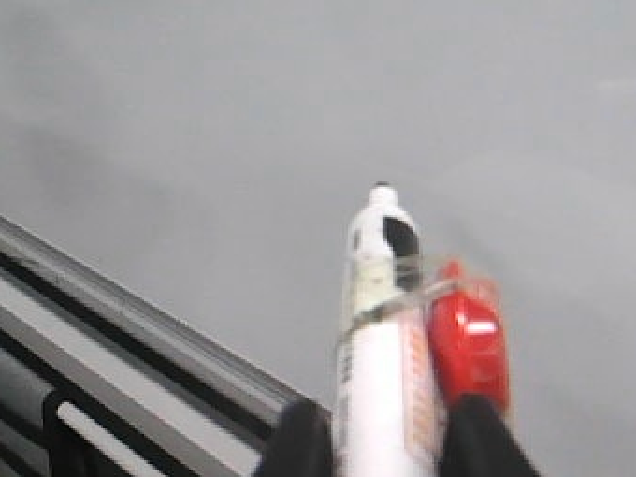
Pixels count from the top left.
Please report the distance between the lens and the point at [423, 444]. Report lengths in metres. 0.099 metres.
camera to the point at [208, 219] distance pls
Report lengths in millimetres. 340 millimetres.
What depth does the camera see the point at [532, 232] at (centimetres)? 23.4 centimetres.
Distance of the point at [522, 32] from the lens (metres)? 0.216 metres.
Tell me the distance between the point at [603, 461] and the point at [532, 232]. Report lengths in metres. 0.065 metres.
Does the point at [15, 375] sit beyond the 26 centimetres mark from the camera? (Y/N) Y.
